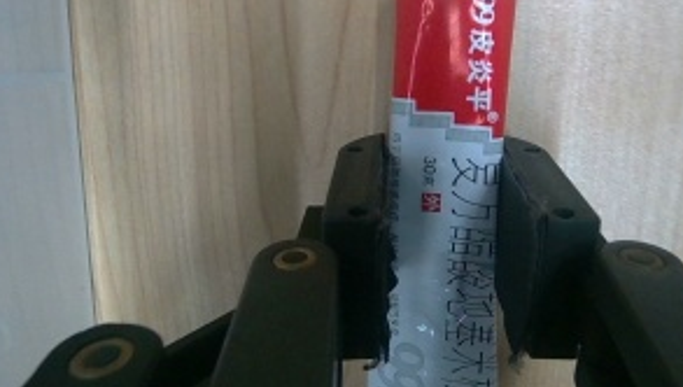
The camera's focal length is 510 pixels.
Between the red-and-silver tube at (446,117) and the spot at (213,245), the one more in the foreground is the red-and-silver tube at (446,117).
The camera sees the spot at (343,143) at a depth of 11.3 cm.
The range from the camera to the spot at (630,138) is 10.1 cm.
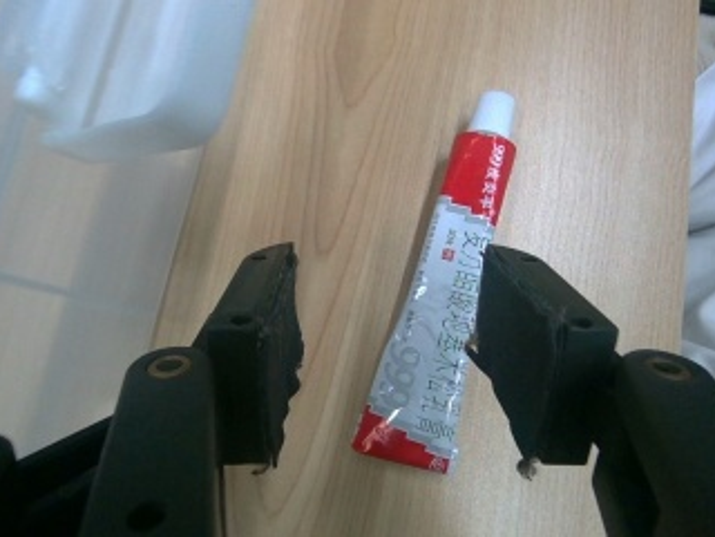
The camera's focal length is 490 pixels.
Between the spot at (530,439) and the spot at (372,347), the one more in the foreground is the spot at (530,439).
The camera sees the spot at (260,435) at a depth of 7.8 cm.
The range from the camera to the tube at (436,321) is 15.6 cm.
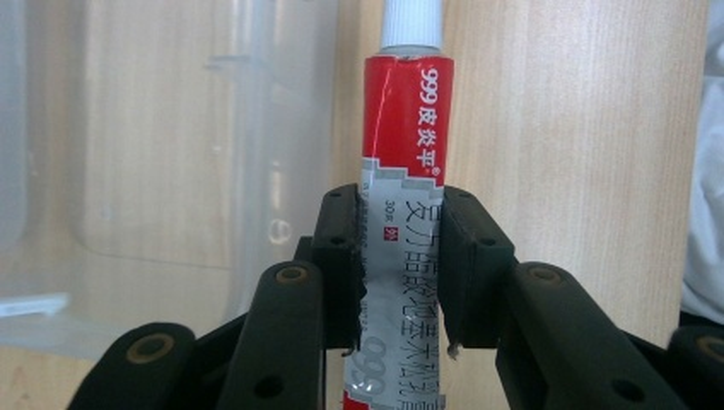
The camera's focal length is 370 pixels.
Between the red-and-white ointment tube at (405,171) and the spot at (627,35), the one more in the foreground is the red-and-white ointment tube at (405,171).
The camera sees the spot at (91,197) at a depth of 24.4 cm.
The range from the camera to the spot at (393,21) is 9.0 cm.
